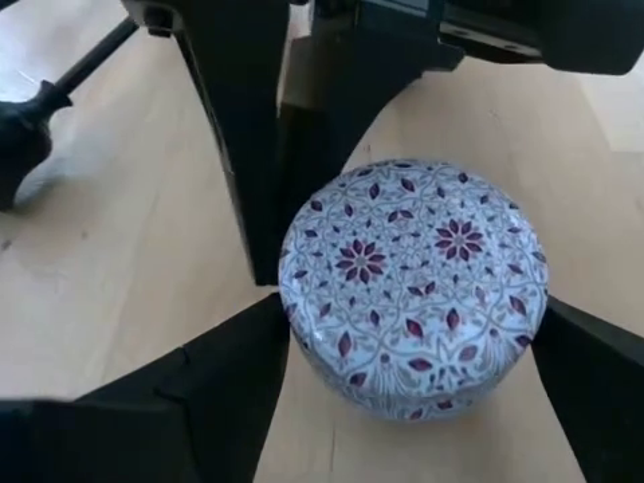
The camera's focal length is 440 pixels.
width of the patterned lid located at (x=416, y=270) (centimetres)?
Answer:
Measured across, the patterned lid located at (x=416, y=270) comes to 5.4 cm.
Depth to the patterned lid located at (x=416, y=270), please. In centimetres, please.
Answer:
In camera coordinates, the patterned lid located at (x=416, y=270) has a depth of 8.9 cm.
